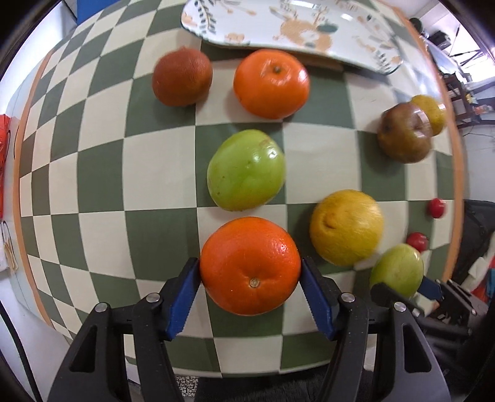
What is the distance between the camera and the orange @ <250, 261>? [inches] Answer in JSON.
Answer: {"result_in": 3.7}
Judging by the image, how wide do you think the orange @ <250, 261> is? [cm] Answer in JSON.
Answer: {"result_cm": 5.7}
